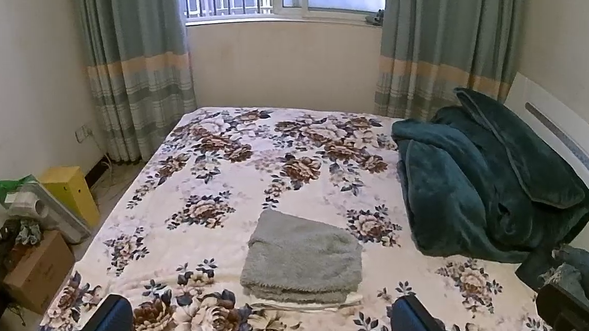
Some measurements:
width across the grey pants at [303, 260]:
10.3 in
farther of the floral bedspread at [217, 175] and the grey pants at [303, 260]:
the floral bedspread
